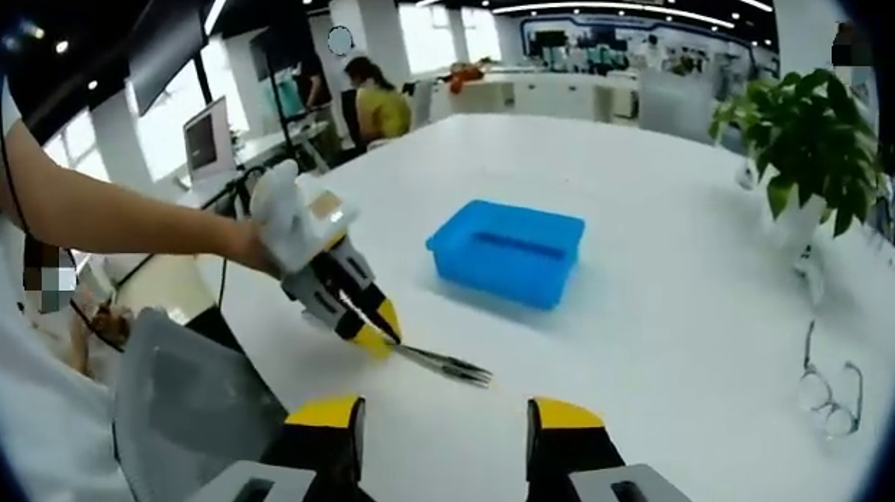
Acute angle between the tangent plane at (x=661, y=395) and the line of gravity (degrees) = 90
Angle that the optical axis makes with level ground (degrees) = 35
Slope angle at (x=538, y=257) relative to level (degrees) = 4
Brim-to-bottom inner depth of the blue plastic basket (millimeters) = 46
